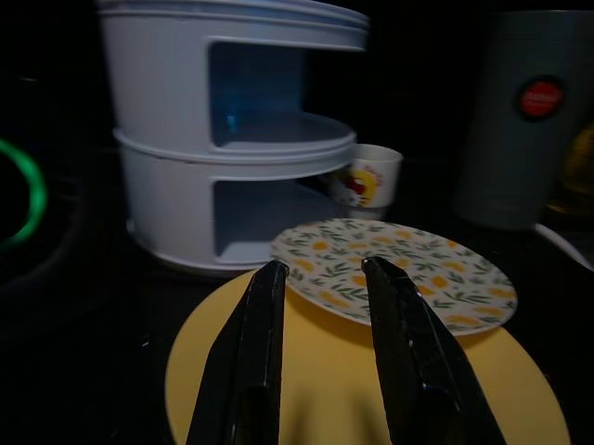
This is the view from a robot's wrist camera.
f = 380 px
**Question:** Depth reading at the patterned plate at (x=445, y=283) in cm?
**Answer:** 29.8 centimeters

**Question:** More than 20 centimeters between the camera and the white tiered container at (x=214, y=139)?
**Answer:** Yep

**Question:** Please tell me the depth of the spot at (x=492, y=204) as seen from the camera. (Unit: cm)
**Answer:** 46.1 centimeters

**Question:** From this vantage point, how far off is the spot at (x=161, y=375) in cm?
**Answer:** 23.0 centimeters

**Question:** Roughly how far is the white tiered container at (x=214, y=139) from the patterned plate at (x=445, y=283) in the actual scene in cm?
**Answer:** 21.7 centimeters

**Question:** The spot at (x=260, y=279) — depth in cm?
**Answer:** 9.5 centimeters

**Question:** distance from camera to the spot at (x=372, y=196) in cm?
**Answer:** 43.6 centimeters

